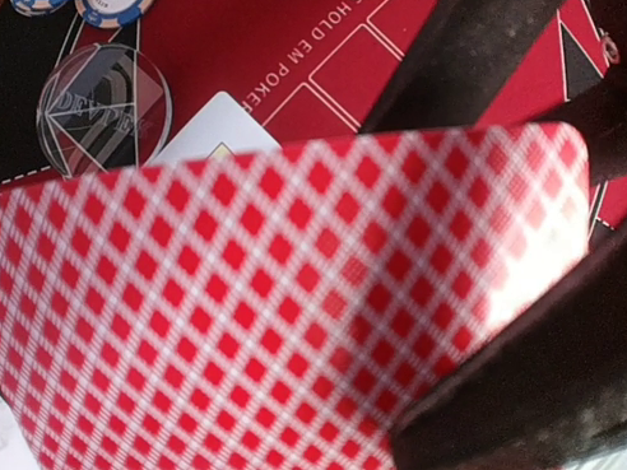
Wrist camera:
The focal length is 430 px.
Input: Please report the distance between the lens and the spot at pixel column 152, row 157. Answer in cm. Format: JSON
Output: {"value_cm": 16.7}
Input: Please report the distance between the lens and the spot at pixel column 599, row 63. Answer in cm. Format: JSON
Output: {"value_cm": 18.4}
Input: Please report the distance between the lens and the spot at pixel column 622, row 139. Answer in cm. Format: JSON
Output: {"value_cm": 6.1}
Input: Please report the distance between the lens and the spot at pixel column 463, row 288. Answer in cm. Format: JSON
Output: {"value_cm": 3.7}
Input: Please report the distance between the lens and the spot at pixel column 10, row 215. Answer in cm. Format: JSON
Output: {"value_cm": 3.2}
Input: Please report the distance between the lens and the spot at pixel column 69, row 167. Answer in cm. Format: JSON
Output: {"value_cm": 16.1}
